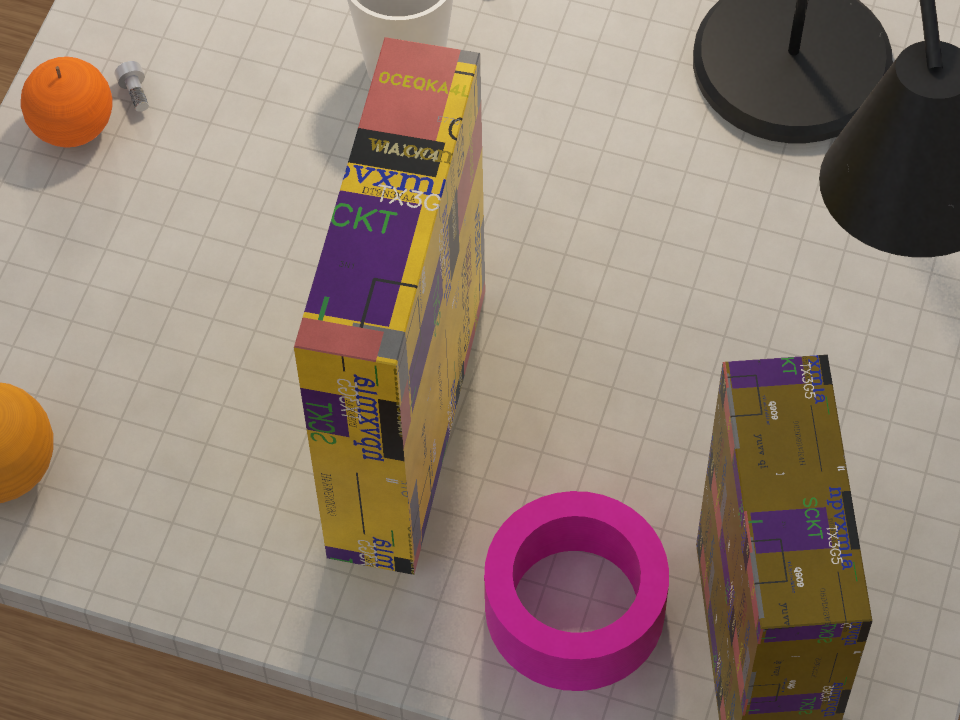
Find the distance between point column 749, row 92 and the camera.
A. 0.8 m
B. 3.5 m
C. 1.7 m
C. 1.7 m
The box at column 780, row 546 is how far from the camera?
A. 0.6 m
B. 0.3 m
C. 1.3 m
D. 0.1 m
C. 1.3 m
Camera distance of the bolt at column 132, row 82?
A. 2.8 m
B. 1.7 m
B. 1.7 m
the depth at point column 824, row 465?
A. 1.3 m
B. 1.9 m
A. 1.3 m
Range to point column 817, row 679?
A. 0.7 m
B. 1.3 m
B. 1.3 m
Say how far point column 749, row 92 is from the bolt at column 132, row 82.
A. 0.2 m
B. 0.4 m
B. 0.4 m
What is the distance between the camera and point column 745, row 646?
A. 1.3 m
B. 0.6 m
A. 1.3 m
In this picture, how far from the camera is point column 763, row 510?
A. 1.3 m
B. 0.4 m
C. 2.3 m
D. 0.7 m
A. 1.3 m
